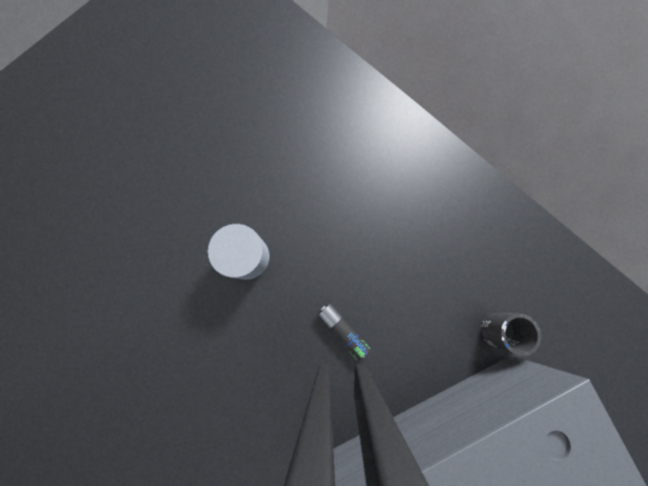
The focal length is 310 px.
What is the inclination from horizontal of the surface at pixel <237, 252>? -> 0 deg
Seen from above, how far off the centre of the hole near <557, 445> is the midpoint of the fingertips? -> 15cm
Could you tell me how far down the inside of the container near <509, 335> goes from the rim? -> 3cm
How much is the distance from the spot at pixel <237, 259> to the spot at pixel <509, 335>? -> 24cm
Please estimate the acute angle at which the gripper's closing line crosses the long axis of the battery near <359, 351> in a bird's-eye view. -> 48 deg
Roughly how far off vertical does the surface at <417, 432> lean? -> 0 deg
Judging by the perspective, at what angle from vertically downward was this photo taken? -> 10 deg
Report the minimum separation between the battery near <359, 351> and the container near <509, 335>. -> 10cm
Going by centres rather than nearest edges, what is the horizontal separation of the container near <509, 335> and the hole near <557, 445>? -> 6cm
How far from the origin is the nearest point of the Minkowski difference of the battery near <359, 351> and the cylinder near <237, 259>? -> 6cm
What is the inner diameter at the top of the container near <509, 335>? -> 3cm
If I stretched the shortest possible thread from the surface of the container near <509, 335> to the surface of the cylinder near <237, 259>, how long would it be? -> 19cm
